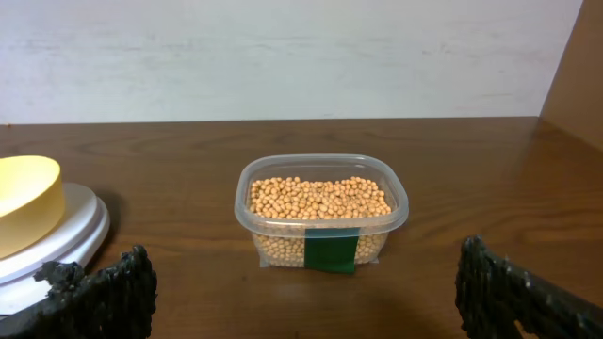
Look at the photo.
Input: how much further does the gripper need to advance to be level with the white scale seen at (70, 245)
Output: 15.3cm
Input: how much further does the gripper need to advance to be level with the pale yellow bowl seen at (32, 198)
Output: 14.9cm
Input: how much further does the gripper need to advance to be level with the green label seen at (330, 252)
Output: 14.4cm
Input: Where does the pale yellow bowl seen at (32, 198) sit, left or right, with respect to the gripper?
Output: left
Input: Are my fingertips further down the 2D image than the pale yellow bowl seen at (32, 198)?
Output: yes
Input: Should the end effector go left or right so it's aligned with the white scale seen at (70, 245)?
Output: left
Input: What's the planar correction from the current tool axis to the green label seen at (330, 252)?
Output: right by 2.7cm and down by 11.0cm
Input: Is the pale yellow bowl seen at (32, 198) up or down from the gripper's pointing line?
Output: down
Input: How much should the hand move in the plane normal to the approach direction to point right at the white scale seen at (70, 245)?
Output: left by 21.4cm and down by 11.2cm
